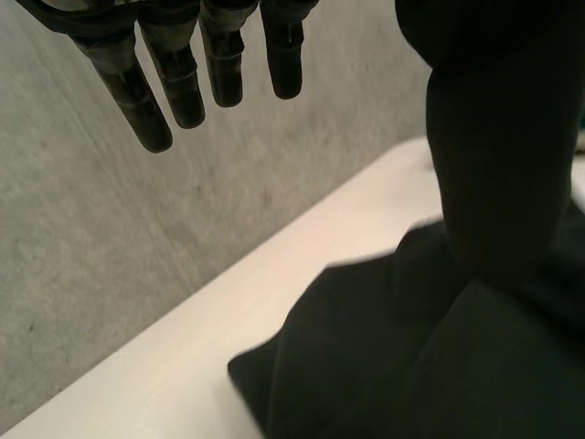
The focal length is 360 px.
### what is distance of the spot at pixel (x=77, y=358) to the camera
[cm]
52.8 cm

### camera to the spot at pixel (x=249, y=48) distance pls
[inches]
26.7 in

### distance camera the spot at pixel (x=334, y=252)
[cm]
54.8 cm

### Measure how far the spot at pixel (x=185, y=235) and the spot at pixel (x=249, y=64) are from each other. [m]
0.343 m

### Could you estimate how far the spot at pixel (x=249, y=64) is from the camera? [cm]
67.8 cm

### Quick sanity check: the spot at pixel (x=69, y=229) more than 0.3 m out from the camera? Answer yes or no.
yes

